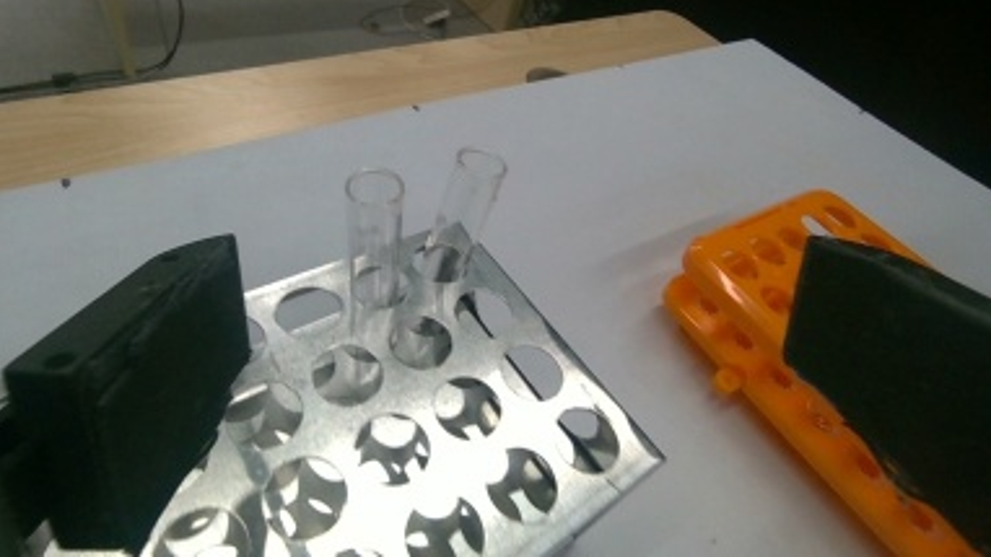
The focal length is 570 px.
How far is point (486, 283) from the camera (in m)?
0.183
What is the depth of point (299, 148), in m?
0.320
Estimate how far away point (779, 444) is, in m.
0.250
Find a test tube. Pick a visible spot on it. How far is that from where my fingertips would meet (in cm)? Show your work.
Where the fingertips would meet: at (506, 256), depth ≈ 11.2 cm
Test tube: at (478, 174), depth ≈ 16.0 cm
Forward = object depth - fingertip depth = 16.0 - 11.2 = 4.8 cm
Right of the fingertips ≈ -0.3 cm
Down from the fingertips ≈ -2.2 cm
Total distance = sqrt(forward^2 + right^2 + down^2) = sqrt(4.8^2 + (-0.3)^2 + (-2.2)^2) = 5.3 cm
